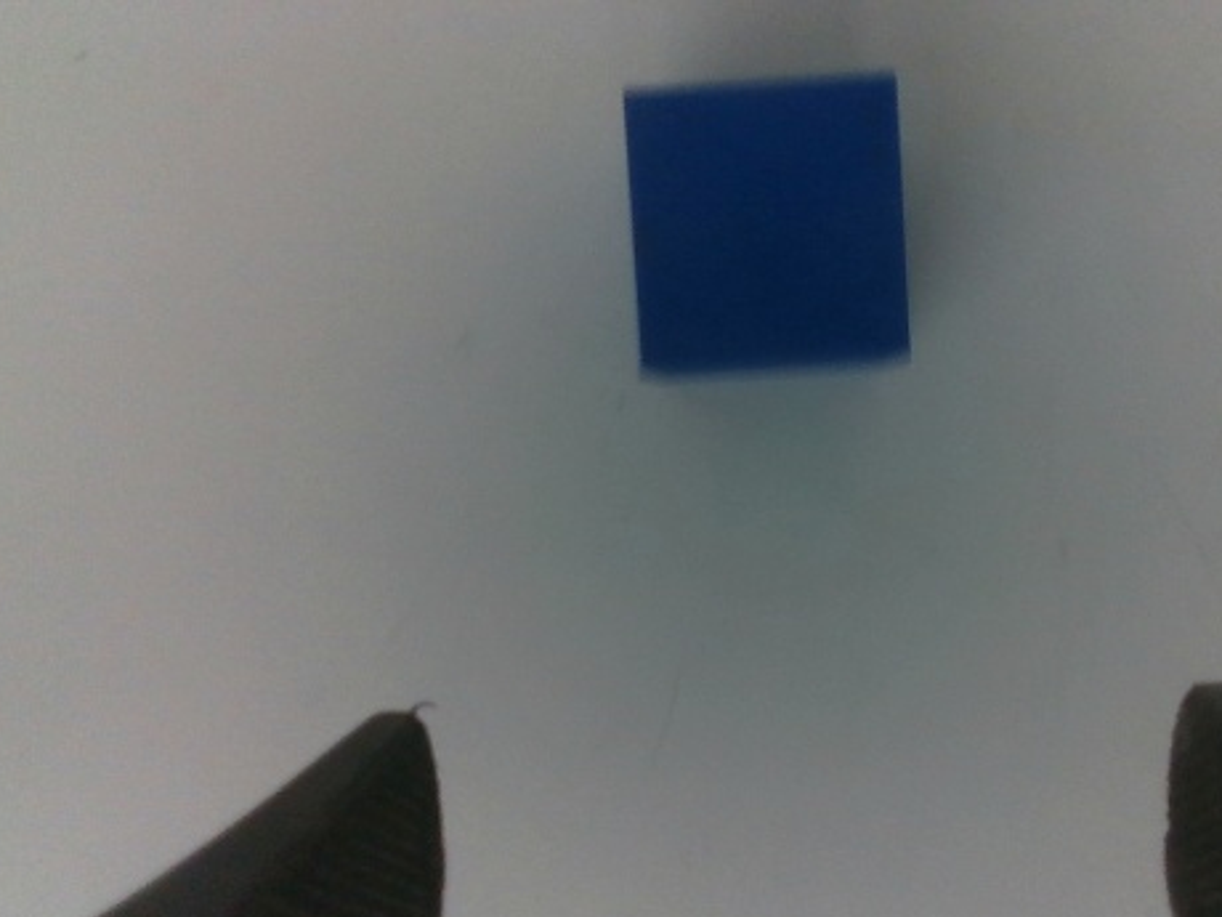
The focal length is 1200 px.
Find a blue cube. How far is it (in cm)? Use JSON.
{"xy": [766, 219], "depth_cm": 21.6}
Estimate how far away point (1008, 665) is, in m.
0.275
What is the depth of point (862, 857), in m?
0.280
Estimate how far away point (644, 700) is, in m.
0.277
